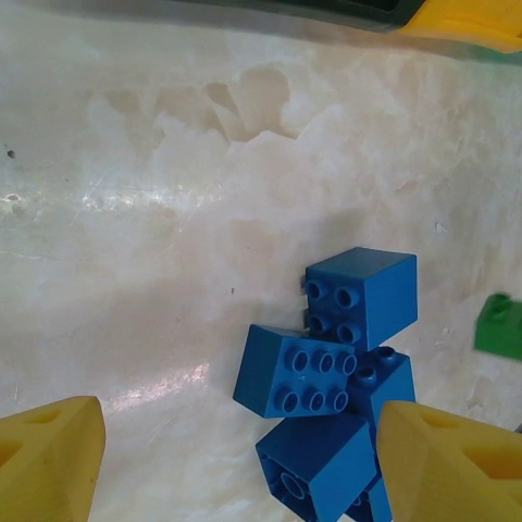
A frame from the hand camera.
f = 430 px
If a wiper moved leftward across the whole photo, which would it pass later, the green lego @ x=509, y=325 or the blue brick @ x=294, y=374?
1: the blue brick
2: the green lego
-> 1
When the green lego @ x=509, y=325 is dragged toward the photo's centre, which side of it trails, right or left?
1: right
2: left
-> 1
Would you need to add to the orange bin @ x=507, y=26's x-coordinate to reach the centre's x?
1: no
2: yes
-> 1
